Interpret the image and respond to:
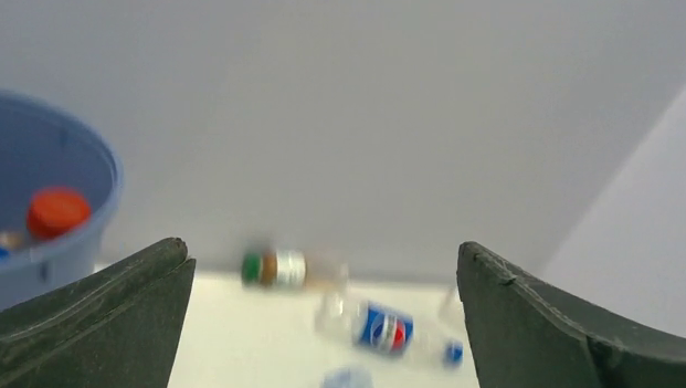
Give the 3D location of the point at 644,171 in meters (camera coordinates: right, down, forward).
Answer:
(0.532, -0.039, 0.843)

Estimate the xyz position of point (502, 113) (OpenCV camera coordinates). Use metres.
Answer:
(0.237, -0.120, 0.714)

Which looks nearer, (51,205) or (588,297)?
(51,205)

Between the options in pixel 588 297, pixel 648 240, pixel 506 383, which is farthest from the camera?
pixel 588 297

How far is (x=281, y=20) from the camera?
538mm

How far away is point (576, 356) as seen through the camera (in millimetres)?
73

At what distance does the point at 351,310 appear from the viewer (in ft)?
2.38

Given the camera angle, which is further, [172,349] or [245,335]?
[245,335]

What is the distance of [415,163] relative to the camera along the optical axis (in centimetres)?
72.6

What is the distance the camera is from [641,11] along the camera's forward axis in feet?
2.22

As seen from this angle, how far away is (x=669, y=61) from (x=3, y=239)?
0.93 meters

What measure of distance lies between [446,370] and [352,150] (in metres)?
0.38

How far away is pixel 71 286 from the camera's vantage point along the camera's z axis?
3.98 inches

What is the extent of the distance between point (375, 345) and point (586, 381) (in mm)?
668

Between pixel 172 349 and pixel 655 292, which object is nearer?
pixel 172 349

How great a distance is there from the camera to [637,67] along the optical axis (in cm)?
73.9

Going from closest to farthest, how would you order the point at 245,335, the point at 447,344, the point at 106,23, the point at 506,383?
1. the point at 506,383
2. the point at 106,23
3. the point at 245,335
4. the point at 447,344

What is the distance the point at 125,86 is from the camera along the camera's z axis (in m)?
0.53

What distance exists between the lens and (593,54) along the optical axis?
0.70 metres

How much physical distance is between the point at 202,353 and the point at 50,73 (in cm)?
37.5

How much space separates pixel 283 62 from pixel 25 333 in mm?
527

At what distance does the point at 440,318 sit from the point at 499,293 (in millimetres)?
775

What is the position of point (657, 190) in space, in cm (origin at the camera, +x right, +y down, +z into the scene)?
(54.0, -0.6, 81.9)
